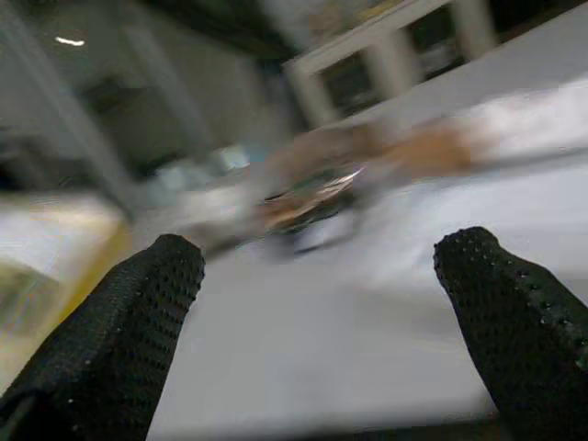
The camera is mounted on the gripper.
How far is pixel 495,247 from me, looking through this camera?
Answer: Its depth is about 81 millimetres.
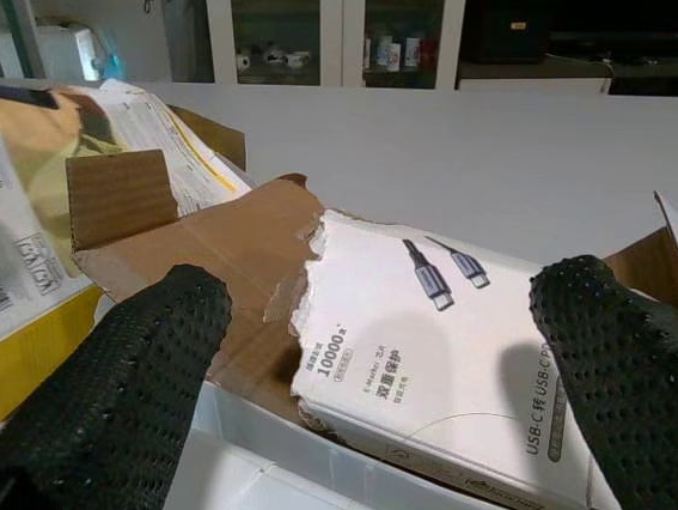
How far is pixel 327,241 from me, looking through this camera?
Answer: Its depth is about 153 millimetres.
